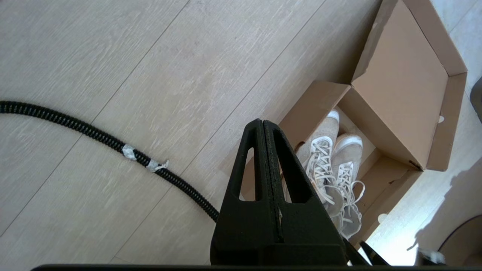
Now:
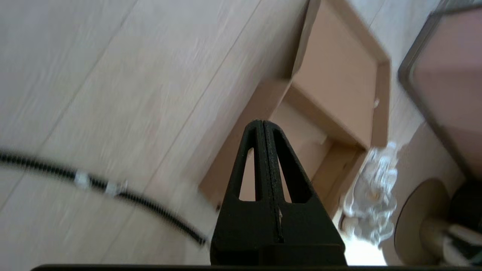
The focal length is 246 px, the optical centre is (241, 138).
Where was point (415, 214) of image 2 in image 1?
[460, 248]
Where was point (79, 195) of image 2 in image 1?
[123, 166]
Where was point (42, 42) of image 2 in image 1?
[113, 14]
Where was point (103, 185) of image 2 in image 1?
[146, 161]
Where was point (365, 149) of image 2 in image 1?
[419, 170]
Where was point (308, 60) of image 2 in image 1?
[375, 62]
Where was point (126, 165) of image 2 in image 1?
[170, 144]
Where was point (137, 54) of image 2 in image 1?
[198, 35]
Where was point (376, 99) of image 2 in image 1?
[441, 115]
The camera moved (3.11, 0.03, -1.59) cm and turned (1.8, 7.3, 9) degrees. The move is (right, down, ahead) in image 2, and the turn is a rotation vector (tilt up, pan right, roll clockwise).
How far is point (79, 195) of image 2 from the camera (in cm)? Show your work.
In image 1: (123, 166)
Lens distortion: small
Without the rotation = (123, 166) rotated by (-1.8, -7.3, -9) degrees = (88, 198)
Shift in x = 88 - 79 = 9 px, too small to triangulate
Depth ≈ 46.9 cm
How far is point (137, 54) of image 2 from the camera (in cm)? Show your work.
In image 1: (198, 35)
Lens distortion: small
Without the rotation = (198, 35) rotated by (-1.8, -7.3, -9) degrees = (150, 51)
Shift in x = 150 - 137 = 13 px
Pixels from centre = 150 - 241 = -91 px
Depth = (focal length * move right - pixels from centre * move ahead) / shift = (246 * 3.11 - (-91) * (-1.59)) / 13 = (765.06 - 144.69) / 13 = 620.37 / 13 = 47.7 cm
